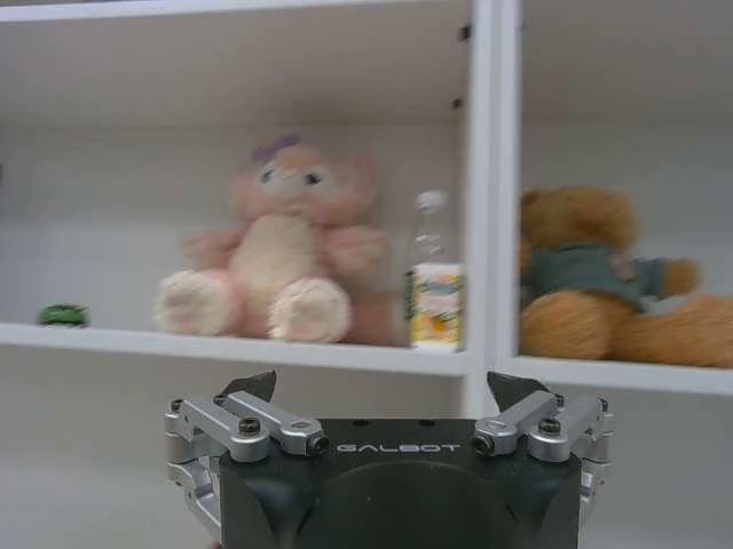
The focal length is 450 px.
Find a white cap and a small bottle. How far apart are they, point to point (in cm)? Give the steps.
White cap: at (431, 199), depth ≈ 51.4 cm
Small bottle: at (433, 292), depth ≈ 41.2 cm
Difference across the image ≈ 10.4 cm
Depth difference = 51.4 - 41.2 = 10.2 cm
Total distance = √(difference across the image² + depth difference²) = √(10.4² + 10.2²) = 14.6 cm
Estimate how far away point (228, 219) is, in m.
0.667
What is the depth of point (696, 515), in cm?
54.1
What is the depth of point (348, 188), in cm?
56.5
